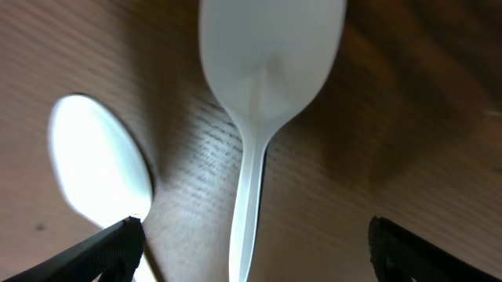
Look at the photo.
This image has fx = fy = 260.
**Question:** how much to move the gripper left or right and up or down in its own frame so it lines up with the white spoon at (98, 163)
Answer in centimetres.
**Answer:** 6 centimetres left and 2 centimetres up.

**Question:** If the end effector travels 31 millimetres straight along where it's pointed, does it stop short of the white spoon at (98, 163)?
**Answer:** No.

